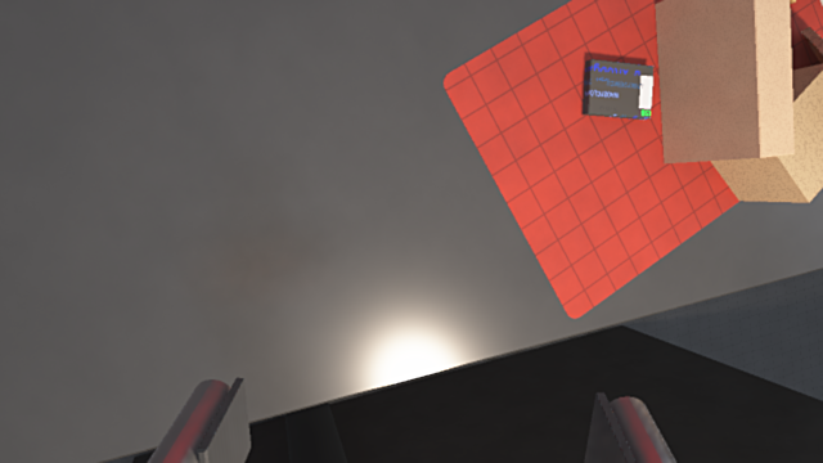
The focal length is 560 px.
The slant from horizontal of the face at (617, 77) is 0 degrees.
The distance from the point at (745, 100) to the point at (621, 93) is 91 mm.
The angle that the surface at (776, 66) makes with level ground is 0 degrees.
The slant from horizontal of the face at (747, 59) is 90 degrees.
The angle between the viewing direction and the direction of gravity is 16 degrees.
